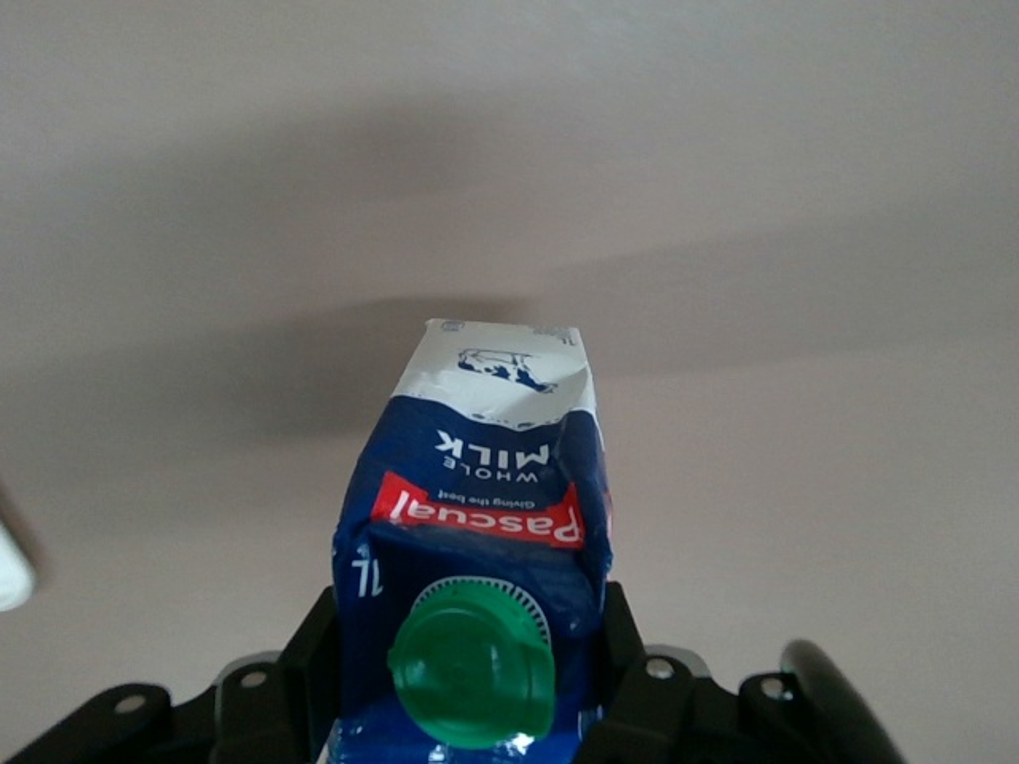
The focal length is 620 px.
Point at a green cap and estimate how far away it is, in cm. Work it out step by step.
Location: (472, 667)
Edges: (394, 677), (550, 647)
Size in the image = √((550 - 394)² + (677 - 647)²) = 159 px
True size ≈ 3.4 cm
Distance from the camera = focal length · true size / size in the image = 620 · 3.4 / 159 = 13.3 cm
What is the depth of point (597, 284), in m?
0.383
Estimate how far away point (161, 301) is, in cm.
37.7
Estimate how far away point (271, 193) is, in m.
0.351
